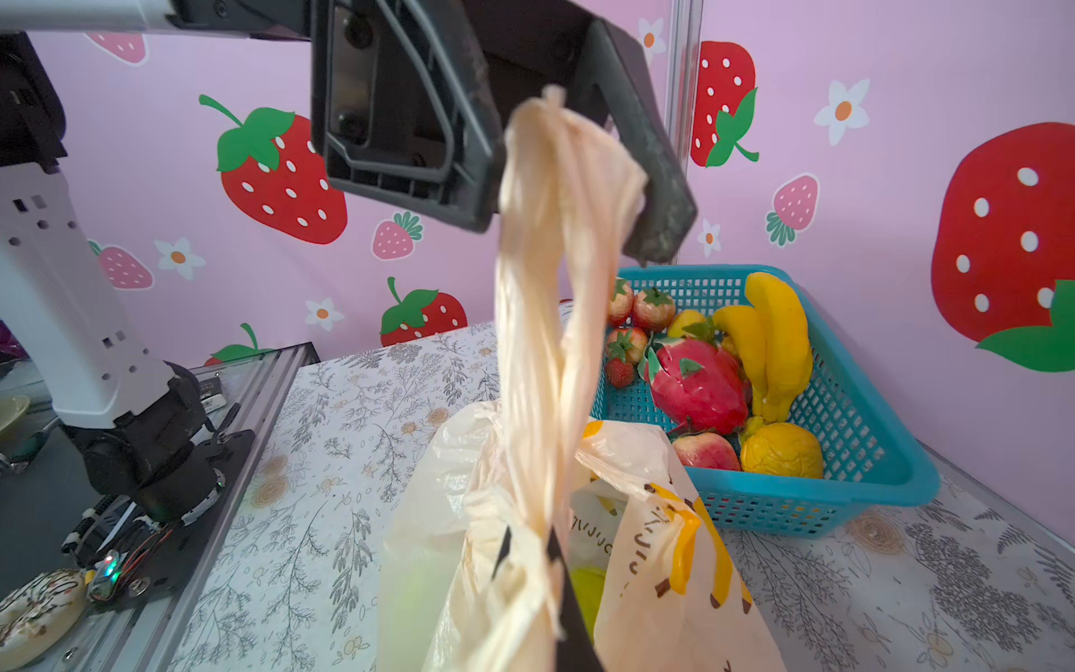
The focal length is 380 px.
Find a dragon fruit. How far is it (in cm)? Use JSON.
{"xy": [692, 374], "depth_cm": 38.0}
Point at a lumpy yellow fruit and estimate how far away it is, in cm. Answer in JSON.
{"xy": [781, 449], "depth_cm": 32.9}
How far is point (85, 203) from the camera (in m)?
0.533
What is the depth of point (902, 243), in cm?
39.6
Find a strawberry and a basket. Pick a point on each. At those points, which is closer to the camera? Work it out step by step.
Strawberry: pixel (427, 313), depth: about 73.4 cm
Basket: pixel (879, 467), depth: about 28.5 cm
Depths: 28.5 < 73.4
Closer: basket
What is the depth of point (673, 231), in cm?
9.1
